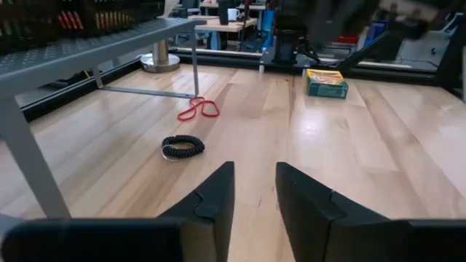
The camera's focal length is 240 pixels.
Operator: If the goal is to get the grey stand seen at 15,131 farther from the photo's vertical midline, should I tap its right or left side?
Robot: Right.
Operator: In a 180-degree rotated copy of this photo, is the gripper to the left of the black coil seen at 172,152?
Robot: Yes.
Operator: Which way should the grey stand seen at 15,131 slide to get farther from the centre of the photo, left or right?
Robot: Left.
